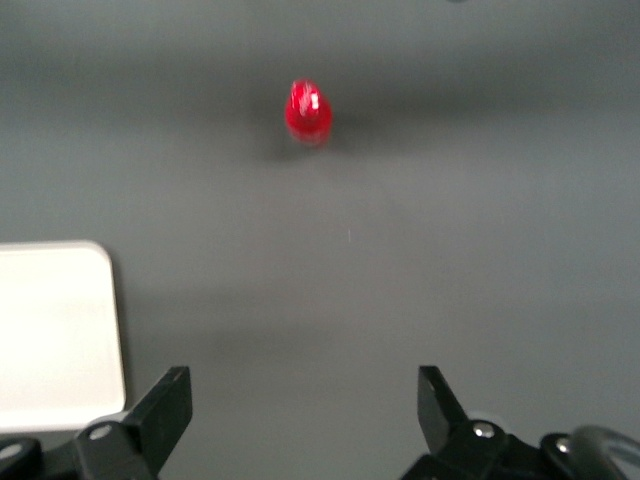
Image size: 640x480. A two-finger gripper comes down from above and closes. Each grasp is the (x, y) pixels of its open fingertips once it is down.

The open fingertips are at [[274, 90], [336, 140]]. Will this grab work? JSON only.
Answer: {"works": true}

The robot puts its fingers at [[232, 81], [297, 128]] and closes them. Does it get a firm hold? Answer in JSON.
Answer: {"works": false, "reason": "finger_hits_object"}

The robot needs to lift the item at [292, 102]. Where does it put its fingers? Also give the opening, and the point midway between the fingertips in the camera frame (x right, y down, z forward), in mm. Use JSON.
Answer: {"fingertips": [[275, 119], [339, 113]], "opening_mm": 71, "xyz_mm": [-18, -137, 424]}

